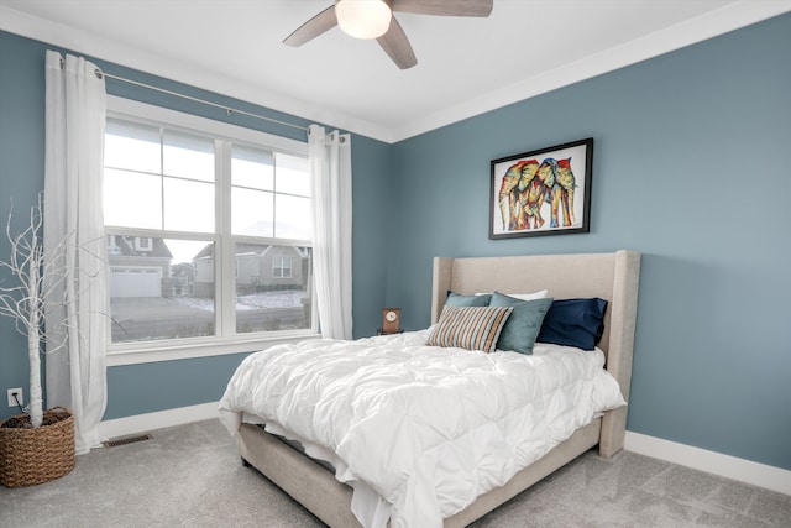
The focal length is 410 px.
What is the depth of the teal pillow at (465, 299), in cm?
312.3
